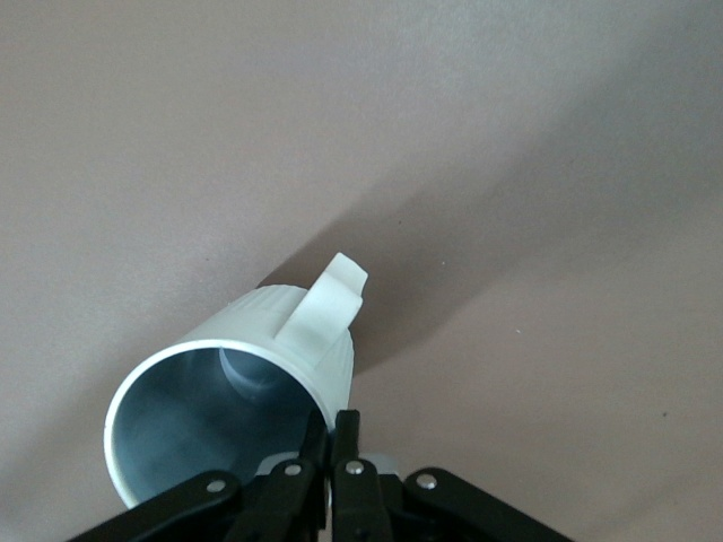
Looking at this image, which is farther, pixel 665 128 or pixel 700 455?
pixel 700 455

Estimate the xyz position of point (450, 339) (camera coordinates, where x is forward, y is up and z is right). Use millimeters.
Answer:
(255, -39, 50)

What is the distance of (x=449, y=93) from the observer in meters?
0.219

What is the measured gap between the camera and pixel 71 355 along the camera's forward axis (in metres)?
0.273

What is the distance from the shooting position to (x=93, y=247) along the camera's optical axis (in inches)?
9.94

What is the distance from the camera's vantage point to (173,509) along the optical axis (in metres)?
0.099

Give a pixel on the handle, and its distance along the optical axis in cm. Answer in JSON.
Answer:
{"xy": [321, 305], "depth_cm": 15.8}

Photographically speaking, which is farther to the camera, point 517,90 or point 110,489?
point 110,489

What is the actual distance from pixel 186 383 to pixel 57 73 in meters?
0.178

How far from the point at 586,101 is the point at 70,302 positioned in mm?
310

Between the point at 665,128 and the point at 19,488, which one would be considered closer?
the point at 665,128

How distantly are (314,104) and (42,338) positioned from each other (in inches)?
8.76

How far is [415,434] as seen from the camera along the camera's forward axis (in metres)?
0.273

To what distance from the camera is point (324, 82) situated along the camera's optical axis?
0.222 m

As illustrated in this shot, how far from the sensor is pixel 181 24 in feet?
0.719

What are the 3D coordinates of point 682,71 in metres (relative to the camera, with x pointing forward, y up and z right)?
(0.209, 0.097, 0.154)

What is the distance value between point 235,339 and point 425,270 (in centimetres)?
13.0

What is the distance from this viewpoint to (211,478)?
0.360 feet
